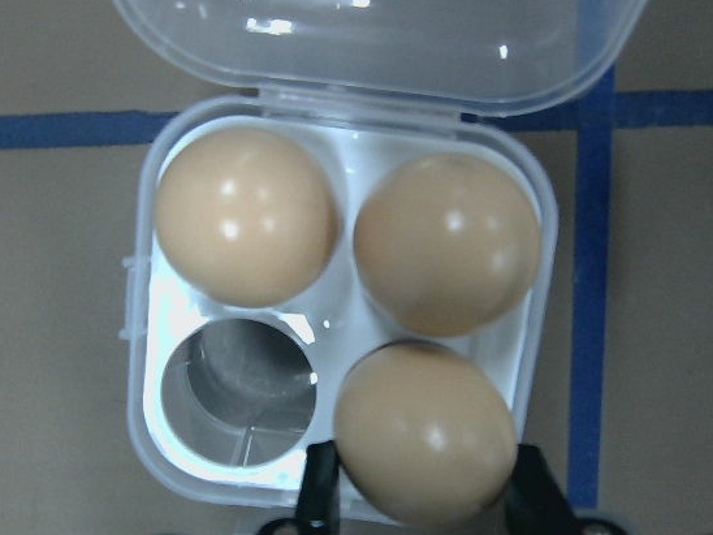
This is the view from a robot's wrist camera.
> From the camera, how far is the point at (372,21) in mm? Digits only.
172
> Could you estimate how far the point at (112,203) is from the camera in mm? Digits only.
184
> In this picture, how far from the camera is the point at (708,77) in mm? Digits only.
172
> Length of the straight line joining the point at (708,77) and the point at (552,208) in mm? Digits only.
58
